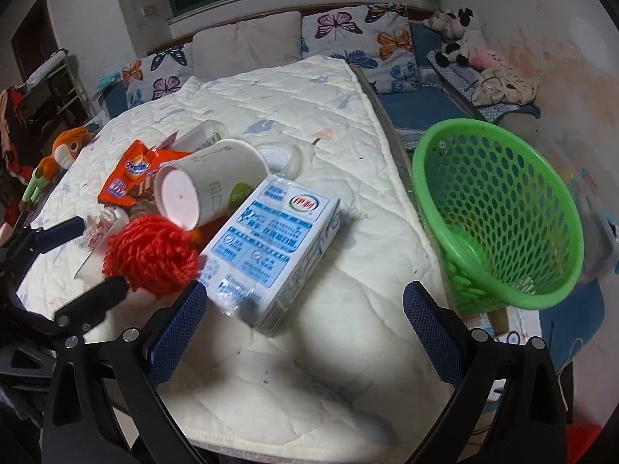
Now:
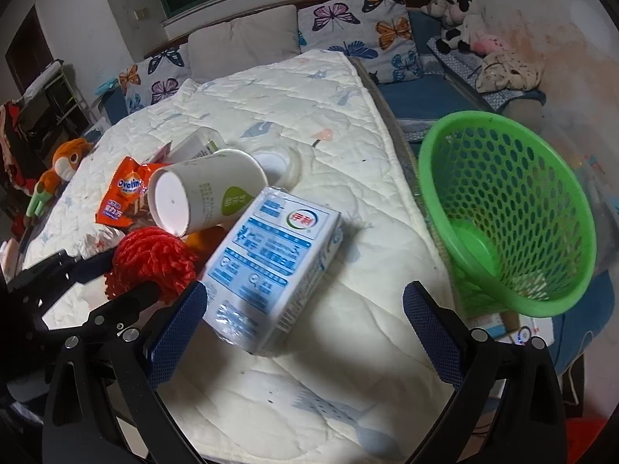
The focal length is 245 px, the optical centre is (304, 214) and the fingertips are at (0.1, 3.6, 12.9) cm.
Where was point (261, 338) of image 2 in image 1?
[261, 312]
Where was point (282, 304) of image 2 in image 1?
[283, 279]
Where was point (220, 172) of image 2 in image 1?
[228, 169]
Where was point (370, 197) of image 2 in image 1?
[366, 191]
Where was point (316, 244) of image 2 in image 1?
[317, 225]
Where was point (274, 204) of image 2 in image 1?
[277, 189]
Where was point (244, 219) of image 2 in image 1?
[248, 202]
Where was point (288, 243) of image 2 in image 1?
[290, 223]
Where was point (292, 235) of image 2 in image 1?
[294, 217]
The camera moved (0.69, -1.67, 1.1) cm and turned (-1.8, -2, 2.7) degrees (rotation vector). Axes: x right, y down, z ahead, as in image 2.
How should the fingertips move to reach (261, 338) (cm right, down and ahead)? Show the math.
Match in image 1: (261, 312)
Lens distortion: too large to triangulate
Estimated depth ~ 12.1 cm
Right of the camera ~ -2.4 cm
Down from the camera ~ 6.9 cm
From the fingertips = (right, down, depth) - fingertips = (-2.4, 6.9, 12.1) - (0.1, 3.6, 12.9) = (-2.5, 3.3, -0.8) cm
Between the fingers? no
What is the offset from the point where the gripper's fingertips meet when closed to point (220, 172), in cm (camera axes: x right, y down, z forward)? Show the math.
Match in image 1: (228, 169)
Lens distortion: too large to triangulate
Estimated depth ~ 17.3 cm
Right of the camera ~ -6.3 cm
Down from the camera ~ -3.1 cm
From the fingertips = (right, down, depth) - fingertips = (-6.3, -3.1, 17.3) - (0.1, 3.6, 12.9) = (-6.4, -6.7, 4.4) cm
Between the fingers? no
